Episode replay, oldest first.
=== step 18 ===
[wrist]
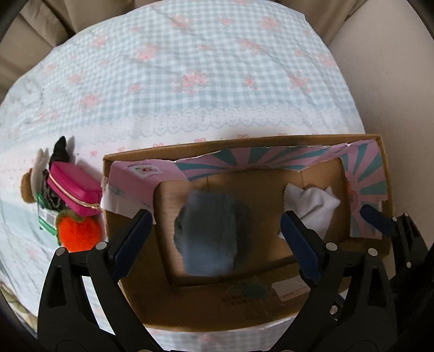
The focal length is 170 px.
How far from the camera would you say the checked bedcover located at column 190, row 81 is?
241 mm.
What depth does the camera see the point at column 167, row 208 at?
203 mm.
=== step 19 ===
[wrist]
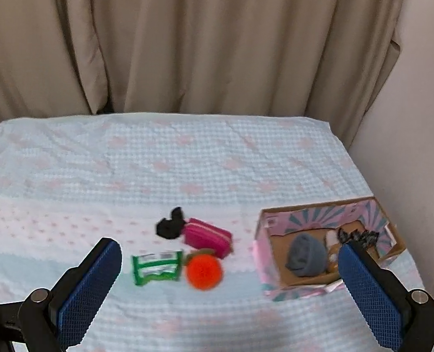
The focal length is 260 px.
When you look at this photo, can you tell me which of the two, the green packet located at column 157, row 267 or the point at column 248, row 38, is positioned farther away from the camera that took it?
The point at column 248, row 38.
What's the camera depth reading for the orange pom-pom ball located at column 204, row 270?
481 mm.
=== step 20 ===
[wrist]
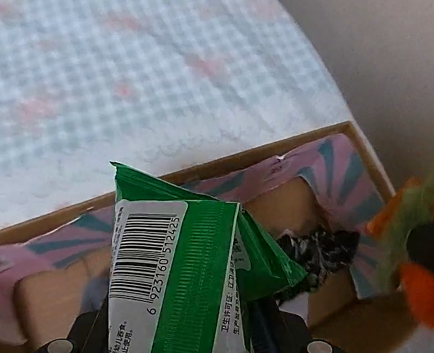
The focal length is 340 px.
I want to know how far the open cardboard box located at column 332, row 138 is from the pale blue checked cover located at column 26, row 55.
320 mm.
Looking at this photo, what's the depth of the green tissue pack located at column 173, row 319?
77 mm.
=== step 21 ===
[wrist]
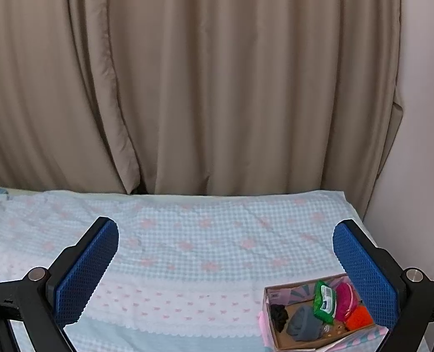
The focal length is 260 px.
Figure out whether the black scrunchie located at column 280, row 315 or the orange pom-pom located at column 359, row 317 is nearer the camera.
The orange pom-pom.
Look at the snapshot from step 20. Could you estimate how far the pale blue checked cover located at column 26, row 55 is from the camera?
315 mm.
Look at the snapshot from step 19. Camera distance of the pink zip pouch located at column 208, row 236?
515 mm.
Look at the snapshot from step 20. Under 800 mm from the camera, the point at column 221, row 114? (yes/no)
Yes.
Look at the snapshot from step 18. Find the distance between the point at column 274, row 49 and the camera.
257 mm.
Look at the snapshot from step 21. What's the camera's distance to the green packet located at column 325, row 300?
519 mm.
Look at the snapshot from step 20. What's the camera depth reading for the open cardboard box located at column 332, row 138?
255 mm.
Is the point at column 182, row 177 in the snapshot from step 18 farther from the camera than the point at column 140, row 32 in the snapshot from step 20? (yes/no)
No.
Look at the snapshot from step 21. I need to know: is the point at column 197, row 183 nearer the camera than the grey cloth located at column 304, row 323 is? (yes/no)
No.
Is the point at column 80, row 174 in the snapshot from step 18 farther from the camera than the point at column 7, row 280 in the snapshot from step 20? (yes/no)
No.
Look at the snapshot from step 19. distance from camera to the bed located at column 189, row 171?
714 mm.
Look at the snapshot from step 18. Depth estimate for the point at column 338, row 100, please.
249 mm.
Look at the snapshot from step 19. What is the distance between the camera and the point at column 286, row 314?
456 mm.
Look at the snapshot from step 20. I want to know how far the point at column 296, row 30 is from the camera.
417 mm.
